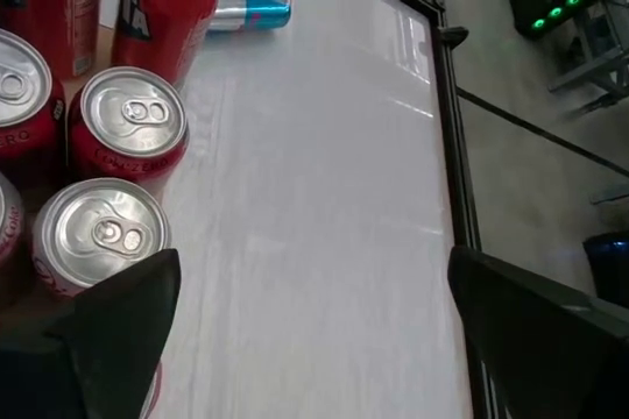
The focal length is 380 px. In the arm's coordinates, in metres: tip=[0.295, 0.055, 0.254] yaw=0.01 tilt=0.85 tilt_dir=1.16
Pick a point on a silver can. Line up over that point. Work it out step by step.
Silver can: pixel (101, 228)
Going straight down, the gripper lands at: (160, 334)
Gap right in the image ≈ -0.059 m
Gap up in the image ≈ 0.033 m
Image right, in the arm's axes = (cos(yaw), sin(yaw)) = (cos(0.01), sin(0.01)) = (1.000, 0.010)
Image up, in the arm's axes = (-sin(yaw), cos(yaw)) = (-0.010, 1.000)
Move = gap right * image right + gap up * image up = -0.059 * (1.000, 0.010) + 0.033 * (-0.010, 1.000) = (-0.059, 0.032) m
Target = tip + move = (0.295, 0.055) + (-0.059, 0.032) = (0.236, 0.087) m
Length of the move = sqrt((-0.059)^2 + 0.032^2) = 0.067 m
Lined up before moving (within 0.02 m)? 0.067 >= 0.02, so no
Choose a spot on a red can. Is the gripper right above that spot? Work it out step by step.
Red can: pixel (161, 25)
Going straight down, the gripper lands at: (160, 334)
Gap right in the image ≈ -0.047 m
Gap up in the image ≈ 0.186 m
Image right, in the arm's axes = (cos(yaw), sin(yaw)) = (cos(0.01), sin(0.01)) = (1.000, 0.010)
Image up, in the arm's axes = (-sin(yaw), cos(yaw)) = (-0.010, 1.000)
Move = gap right * image right + gap up * image up = -0.047 * (1.000, 0.010) + 0.186 * (-0.010, 1.000) = (-0.049, 0.186) m
Target = tip + move = (0.295, 0.055) + (-0.049, 0.186) = (0.246, 0.241) m
Length of the move = sqrt((-0.049)^2 + 0.186^2) = 0.192 m
Lined up (within 0.02 m)? 0.192 >= 0.02, so no
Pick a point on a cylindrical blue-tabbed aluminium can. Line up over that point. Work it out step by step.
Cylindrical blue-tabbed aluminium can: pixel (273, 16)
Going straight down, the gripper lands at: (160, 334)
Gap right in the image ≈ 0.081 m
Gap up in the image ≈ 0.363 m
Image right, in the arm's axes = (cos(yaw), sin(yaw)) = (cos(0.01), sin(0.01)) = (1.000, 0.010)
Image up, in the arm's axes = (-sin(yaw), cos(yaw)) = (-0.010, 1.000)
Move = gap right * image right + gap up * image up = 0.081 * (1.000, 0.010) + 0.363 * (-0.010, 1.000) = (0.077, 0.364) m
Target = tip + move = (0.295, 0.055) + (0.077, 0.364) = (0.372, 0.419) m
Length of the move = sqrt(0.077^2 + 0.364^2) = 0.372 m
Lined up before moving (within 0.02 m)? 0.372 >= 0.02, so no
